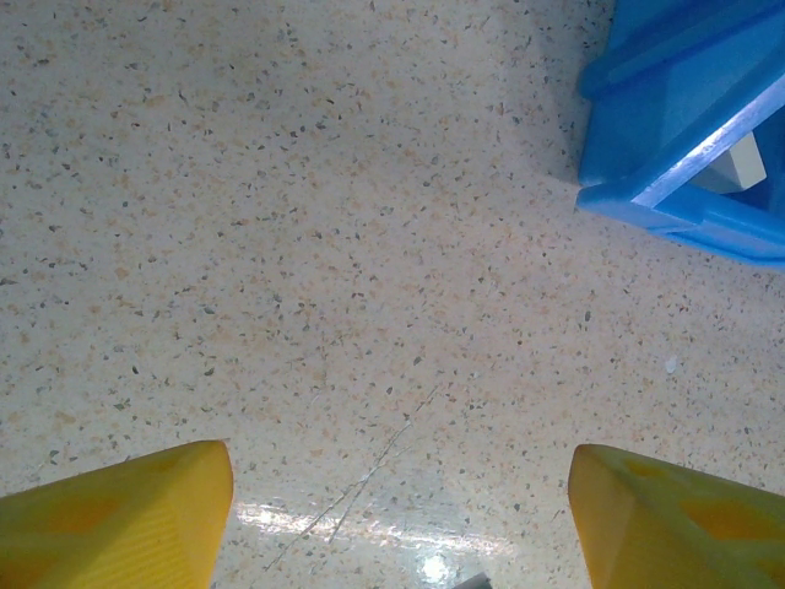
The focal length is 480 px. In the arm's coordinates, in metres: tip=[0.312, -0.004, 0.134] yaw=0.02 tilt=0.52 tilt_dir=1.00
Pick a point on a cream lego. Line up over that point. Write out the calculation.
Cream lego: at (742, 160)
Going straight down, the gripper lands at: (315, 358)
Offset right in the image ≈ 0.193 m
Offset up in the image ≈ 0.090 m
Image right, in the arm's axes = (cos(yaw), sin(yaw)) = (cos(0.02), sin(0.02)) = (1.000, 0.020)
Image up, in the arm's axes = (-sin(yaw), cos(yaw)) = (-0.020, 1.000)
Move = offset right · image right + offset up · image up = 0.193 · (1.000, 0.020) + 0.090 · (-0.020, 1.000) = (0.191, 0.094) m
New position = tip + move = (0.312, -0.004) + (0.191, 0.094) = (0.503, 0.090) m
Distance to move = √(0.191² + 0.094²) = 0.213 m
Lined up before moving (within 0.02 m)? 0.213 ≥ 0.02, so no
